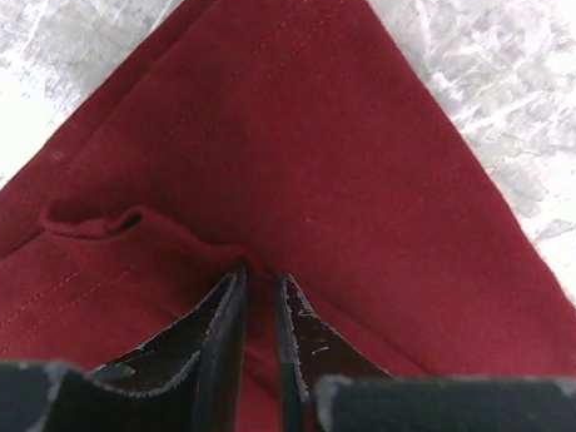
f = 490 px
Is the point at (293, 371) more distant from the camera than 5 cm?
Yes
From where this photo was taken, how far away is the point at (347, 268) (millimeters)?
162 mm
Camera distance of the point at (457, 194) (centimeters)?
16 cm
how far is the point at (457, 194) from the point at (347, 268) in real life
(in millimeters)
44 mm
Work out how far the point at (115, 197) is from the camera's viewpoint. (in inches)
5 in
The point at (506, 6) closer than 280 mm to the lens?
Yes
